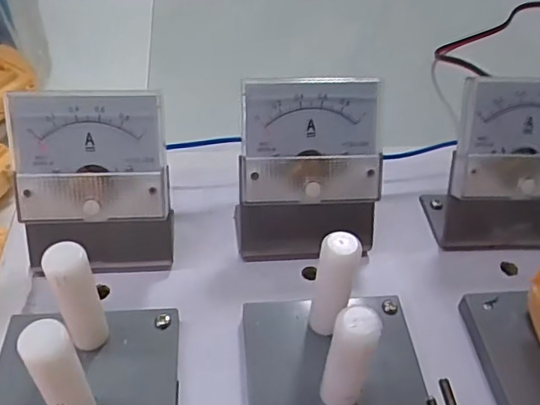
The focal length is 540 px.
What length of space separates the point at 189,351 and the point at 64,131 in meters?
0.108

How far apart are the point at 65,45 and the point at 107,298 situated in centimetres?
40.9

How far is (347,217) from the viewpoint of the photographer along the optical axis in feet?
0.891

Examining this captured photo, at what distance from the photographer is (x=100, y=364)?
21.2 cm

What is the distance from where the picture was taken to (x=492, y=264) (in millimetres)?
272

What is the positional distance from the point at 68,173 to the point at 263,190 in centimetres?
8.6

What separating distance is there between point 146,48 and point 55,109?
35.1 centimetres

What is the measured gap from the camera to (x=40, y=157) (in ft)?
0.763

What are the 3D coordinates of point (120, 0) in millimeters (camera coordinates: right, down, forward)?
(-175, -237, 638)

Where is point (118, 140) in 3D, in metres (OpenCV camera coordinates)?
(-0.066, -0.027, 0.235)

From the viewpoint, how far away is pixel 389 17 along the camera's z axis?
2.042 ft

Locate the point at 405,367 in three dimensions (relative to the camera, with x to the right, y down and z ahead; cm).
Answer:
(5.5, 6.7, 21.9)

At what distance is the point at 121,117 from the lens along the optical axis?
9.13 inches

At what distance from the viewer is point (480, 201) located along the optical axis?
260 millimetres

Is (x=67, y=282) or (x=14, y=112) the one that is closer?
(x=67, y=282)

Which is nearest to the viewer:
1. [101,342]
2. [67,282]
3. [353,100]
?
[67,282]

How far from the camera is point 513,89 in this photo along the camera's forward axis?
253 millimetres

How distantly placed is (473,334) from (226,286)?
113 mm

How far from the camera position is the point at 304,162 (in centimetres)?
24.7

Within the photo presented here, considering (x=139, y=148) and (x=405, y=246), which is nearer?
(x=139, y=148)

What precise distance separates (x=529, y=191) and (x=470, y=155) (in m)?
0.033

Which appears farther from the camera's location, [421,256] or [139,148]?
[421,256]

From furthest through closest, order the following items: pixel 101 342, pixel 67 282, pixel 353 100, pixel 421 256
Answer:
pixel 421 256 → pixel 353 100 → pixel 101 342 → pixel 67 282
